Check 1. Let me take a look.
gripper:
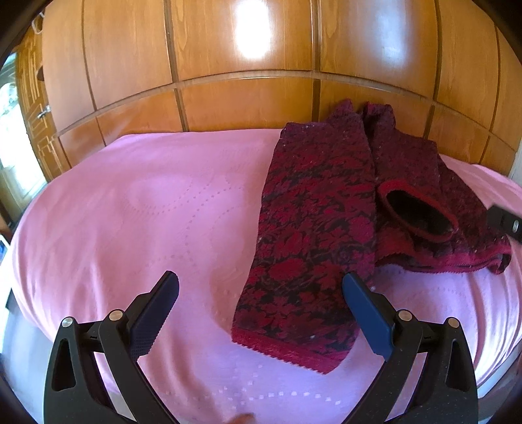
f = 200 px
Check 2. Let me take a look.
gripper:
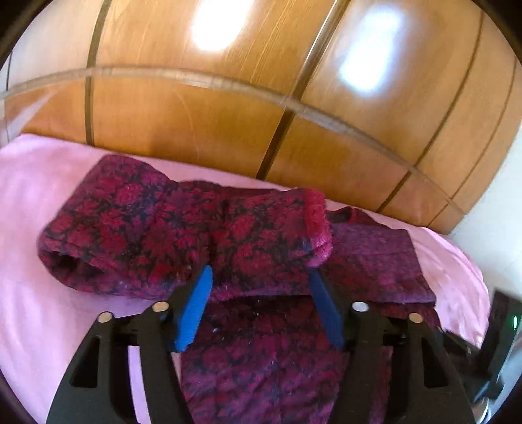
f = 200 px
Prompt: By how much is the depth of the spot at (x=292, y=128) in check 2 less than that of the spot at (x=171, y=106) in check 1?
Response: 18.7 centimetres

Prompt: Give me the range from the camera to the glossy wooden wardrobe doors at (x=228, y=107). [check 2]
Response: 31.3 centimetres

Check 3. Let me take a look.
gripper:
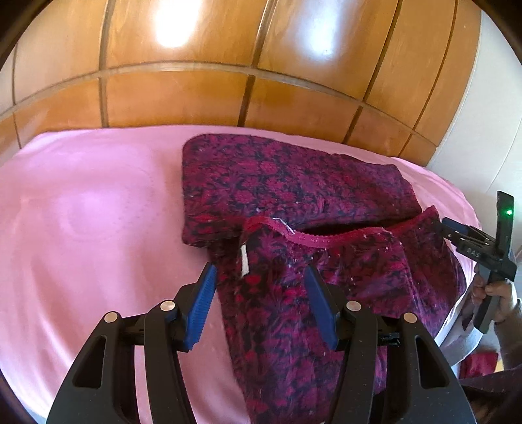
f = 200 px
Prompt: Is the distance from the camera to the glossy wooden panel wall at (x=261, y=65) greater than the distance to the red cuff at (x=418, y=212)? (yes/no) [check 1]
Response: Yes

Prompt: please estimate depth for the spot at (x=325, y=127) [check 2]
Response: 35.0 centimetres

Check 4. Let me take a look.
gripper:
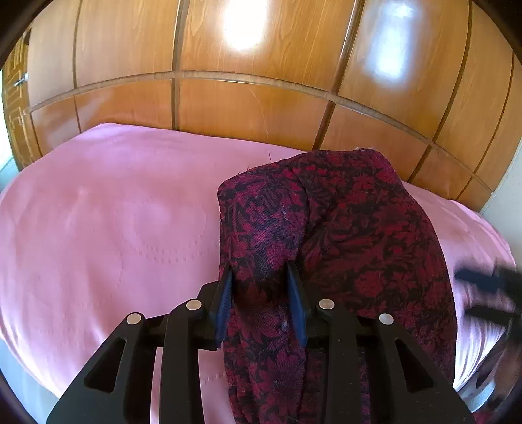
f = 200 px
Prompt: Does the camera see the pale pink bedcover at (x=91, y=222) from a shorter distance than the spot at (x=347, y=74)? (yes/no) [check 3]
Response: Yes

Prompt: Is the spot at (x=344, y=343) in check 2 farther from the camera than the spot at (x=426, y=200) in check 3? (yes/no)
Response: No

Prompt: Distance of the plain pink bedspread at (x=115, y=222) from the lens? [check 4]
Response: 23.2 centimetres

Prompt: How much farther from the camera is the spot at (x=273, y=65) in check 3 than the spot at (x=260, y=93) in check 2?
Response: 11.6 centimetres

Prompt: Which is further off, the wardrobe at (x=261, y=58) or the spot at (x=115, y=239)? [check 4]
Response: The wardrobe at (x=261, y=58)

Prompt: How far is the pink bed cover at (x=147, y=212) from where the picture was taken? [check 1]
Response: 25.2 centimetres

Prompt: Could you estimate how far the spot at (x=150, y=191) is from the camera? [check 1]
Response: 29.0 centimetres

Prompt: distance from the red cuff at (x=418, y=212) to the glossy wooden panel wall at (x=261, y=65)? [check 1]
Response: 51.8 centimetres

